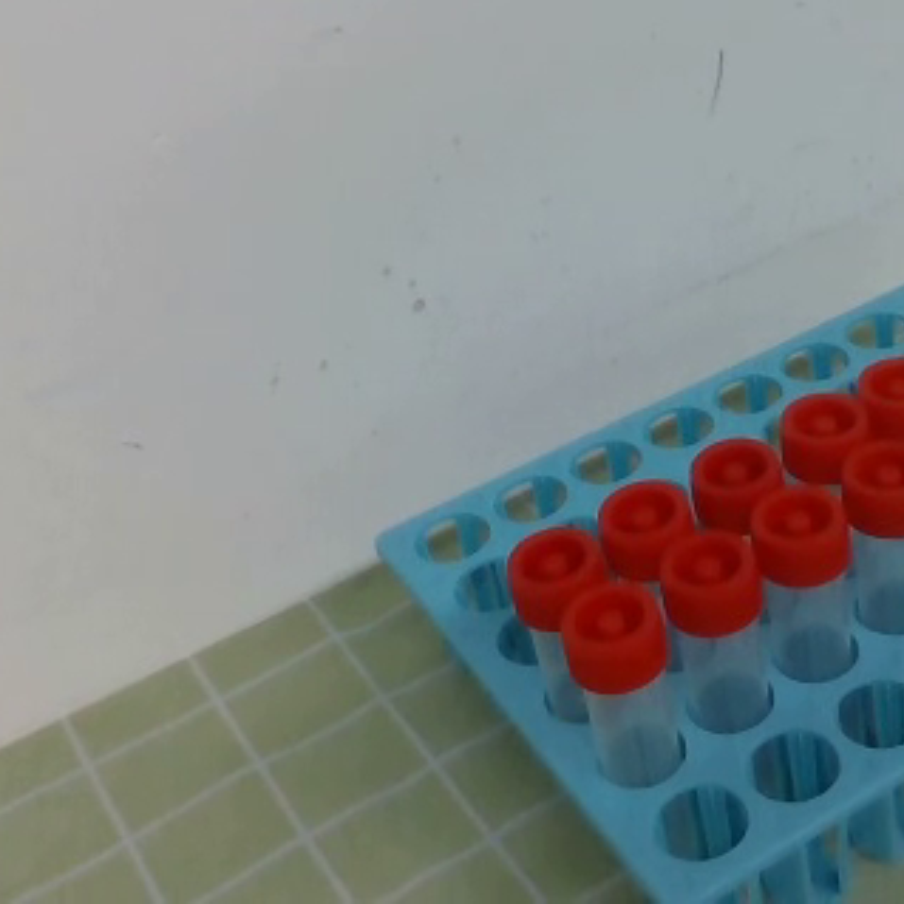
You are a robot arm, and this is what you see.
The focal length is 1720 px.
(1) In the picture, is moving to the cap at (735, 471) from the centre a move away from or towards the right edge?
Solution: towards
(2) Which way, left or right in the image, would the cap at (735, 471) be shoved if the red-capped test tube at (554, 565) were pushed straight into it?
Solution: right
